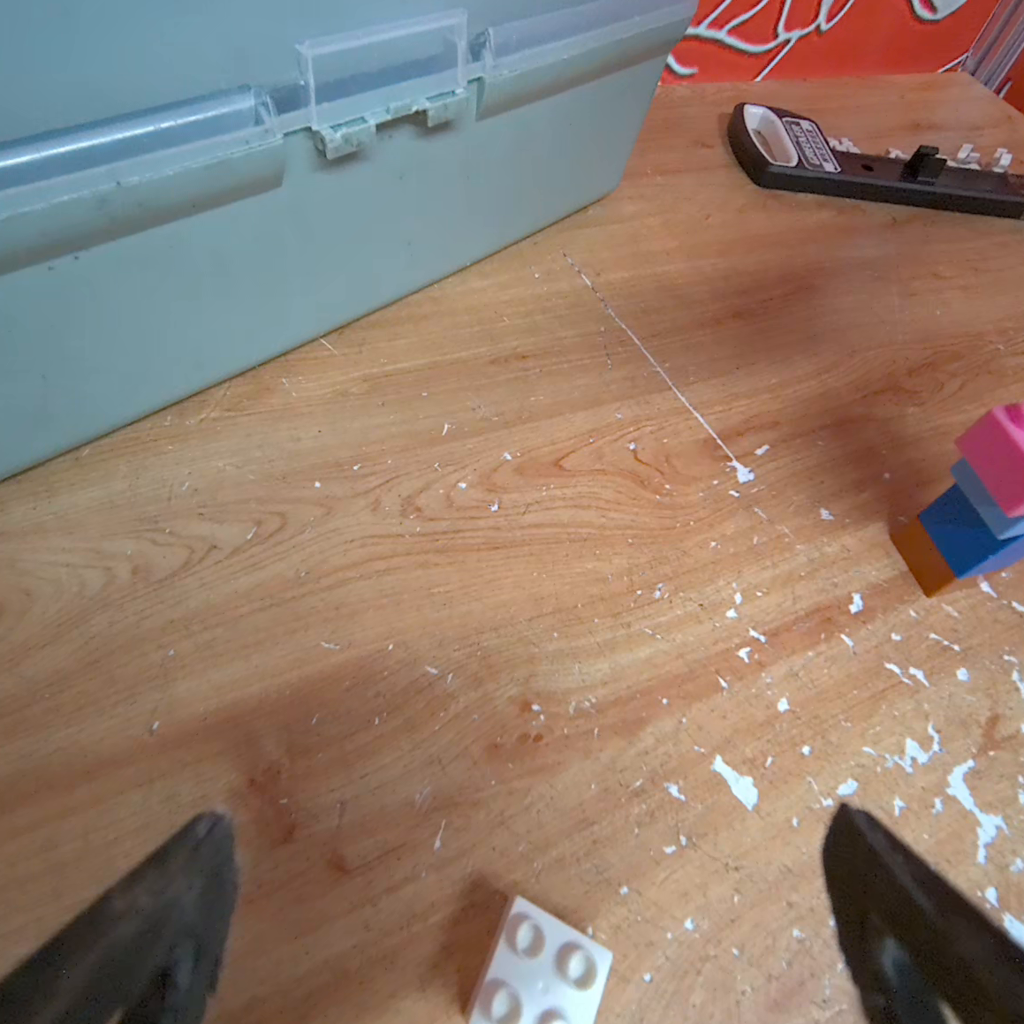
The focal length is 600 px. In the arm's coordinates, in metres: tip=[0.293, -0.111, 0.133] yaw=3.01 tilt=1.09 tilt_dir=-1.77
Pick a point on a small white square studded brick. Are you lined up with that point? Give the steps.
Small white square studded brick: pixel (545, 974)
Where the gripper would land, going straight down: (472, 896)
Error right in the picture ≈ 0.020 m
Error up in the picture ≈ -0.019 m
Picture right, in the arm's axes = (cos(yaw), sin(yaw)) = (cos(3.01), sin(3.01)) = (-0.991, 0.131)
Picture up, in the arm's axes = (-sin(yaw), cos(yaw)) = (-0.131, -0.991)
Move = error right × picture right + error up × picture up = 0.020 × (-0.991, 0.131) + (-0.019) × (-0.131, -0.991) = (-0.017, 0.021) m
New position = tip + move = (0.293, -0.111) + (-0.017, 0.021) = (0.276, -0.090) m
Length of the move = √((-0.017)² + 0.021²) = 0.027 m
Lined up (within 0.02 m)? 0.027 ≥ 0.02, so no
